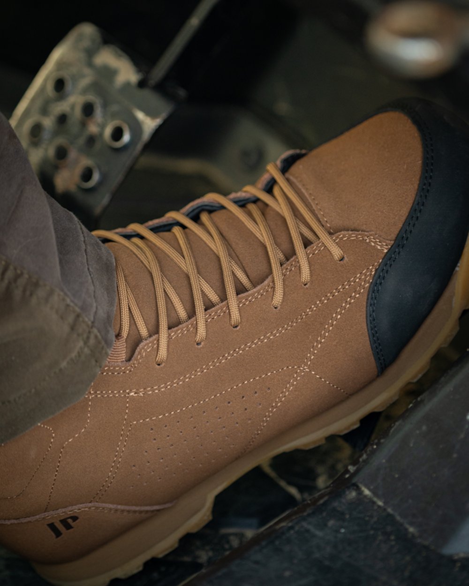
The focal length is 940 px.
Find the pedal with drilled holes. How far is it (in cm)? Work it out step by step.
Location: (86, 119)
Endpoints: (74, 211), (100, 32)
Size in pixels = √((100 - 74)² + (211 - 32)²) = 181 px
True size ≈ 11.3 cm
Distance from the camera = focal length · true size / size in pixels = 940 · 11.3 / 181 = 58.7 cm
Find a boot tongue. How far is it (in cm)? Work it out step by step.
Location: (203, 260)
Endpoints: (115, 318), (303, 154)
Size in pixels = √((303 - 115)² + (318 - 154)²) = 249 px
True size ≈ 11.6 cm
Distance from the camera = focal length · true size / size in pixels = 940 · 11.6 / 249 = 43.8 cm
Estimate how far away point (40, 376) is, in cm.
37.3
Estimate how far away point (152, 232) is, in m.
0.450
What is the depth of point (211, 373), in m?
0.425
